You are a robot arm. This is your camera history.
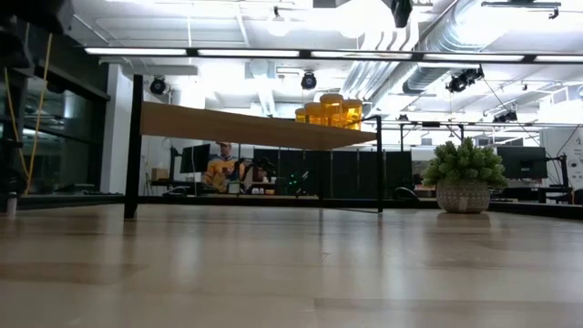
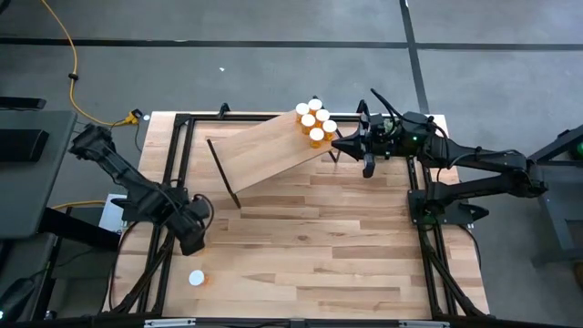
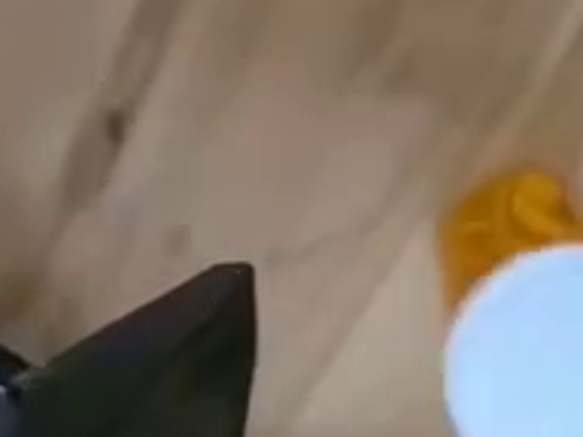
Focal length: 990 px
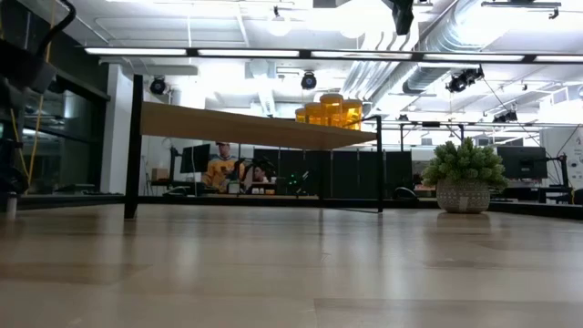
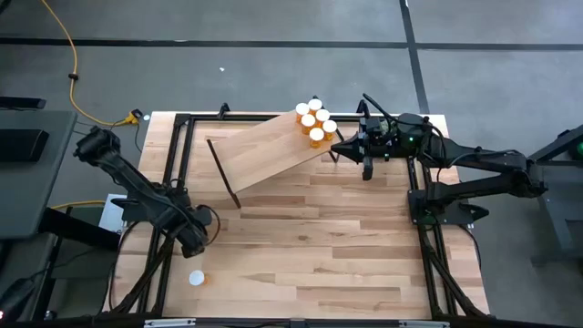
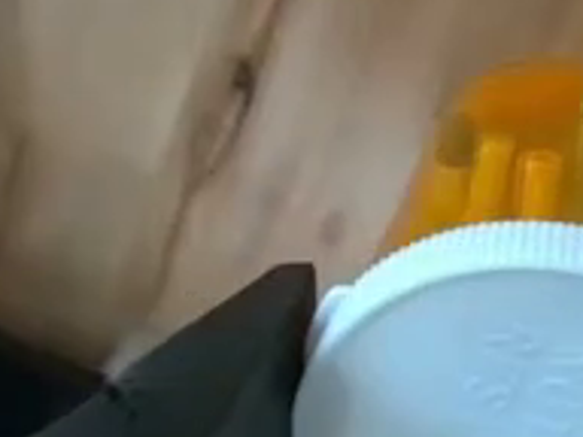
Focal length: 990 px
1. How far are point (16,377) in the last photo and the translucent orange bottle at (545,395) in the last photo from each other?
~11.2 cm
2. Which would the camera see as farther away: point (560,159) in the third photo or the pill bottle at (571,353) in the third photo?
Point (560,159) in the third photo
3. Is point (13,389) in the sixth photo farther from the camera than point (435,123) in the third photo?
Nope
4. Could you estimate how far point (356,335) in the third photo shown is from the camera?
~25.0 cm
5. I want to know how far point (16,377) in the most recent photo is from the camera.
~17.3 cm
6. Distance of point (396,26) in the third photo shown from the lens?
~22.3 cm
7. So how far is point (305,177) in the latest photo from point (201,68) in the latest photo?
~2.6 cm
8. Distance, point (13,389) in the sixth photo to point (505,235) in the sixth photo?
~11.3 cm
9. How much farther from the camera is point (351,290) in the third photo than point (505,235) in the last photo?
16.2 cm
